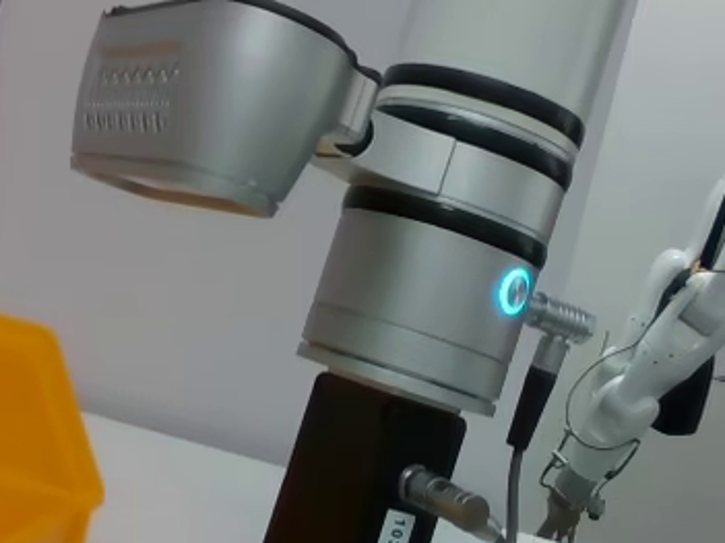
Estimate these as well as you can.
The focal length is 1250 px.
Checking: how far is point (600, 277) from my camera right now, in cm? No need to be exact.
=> 251 centimetres.
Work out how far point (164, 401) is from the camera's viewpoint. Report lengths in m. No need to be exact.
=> 0.82 metres.
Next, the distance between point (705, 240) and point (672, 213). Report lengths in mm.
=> 452 millimetres.
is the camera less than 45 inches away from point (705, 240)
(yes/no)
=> No.
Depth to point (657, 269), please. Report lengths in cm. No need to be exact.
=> 206 centimetres.
